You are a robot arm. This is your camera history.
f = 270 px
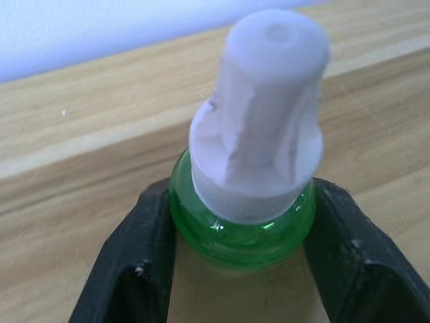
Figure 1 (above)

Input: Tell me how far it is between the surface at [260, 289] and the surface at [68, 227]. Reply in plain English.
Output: I'd say 7.1 centimetres.
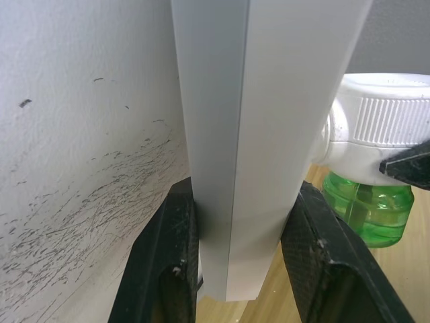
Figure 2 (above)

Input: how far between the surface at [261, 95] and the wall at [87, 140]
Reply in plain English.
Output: It's about 7.0 centimetres.
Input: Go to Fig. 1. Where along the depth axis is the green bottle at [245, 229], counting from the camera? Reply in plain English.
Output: It's roughly 6.6 centimetres from the lens.
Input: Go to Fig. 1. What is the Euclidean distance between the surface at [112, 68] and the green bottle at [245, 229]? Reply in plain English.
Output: They're about 11.6 centimetres apart.
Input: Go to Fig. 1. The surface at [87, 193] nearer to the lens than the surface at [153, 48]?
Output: yes
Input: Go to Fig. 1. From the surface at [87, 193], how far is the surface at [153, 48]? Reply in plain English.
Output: Best guess: 8.9 centimetres.
